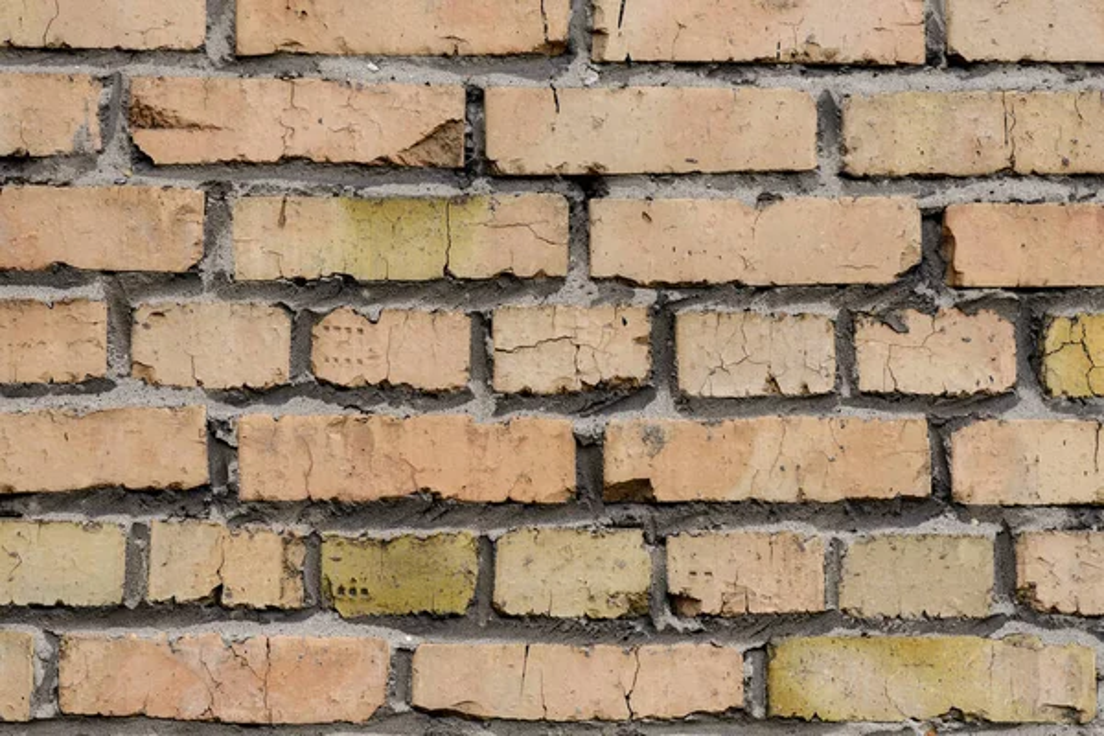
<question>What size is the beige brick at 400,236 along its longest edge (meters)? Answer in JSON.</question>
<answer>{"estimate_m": 0.25}</answer>
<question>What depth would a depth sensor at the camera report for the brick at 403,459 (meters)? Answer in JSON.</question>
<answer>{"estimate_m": 1.37}</answer>
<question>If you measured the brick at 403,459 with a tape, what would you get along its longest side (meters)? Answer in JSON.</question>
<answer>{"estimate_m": 0.25}</answer>
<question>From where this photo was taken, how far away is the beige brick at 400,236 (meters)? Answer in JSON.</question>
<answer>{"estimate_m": 1.38}</answer>
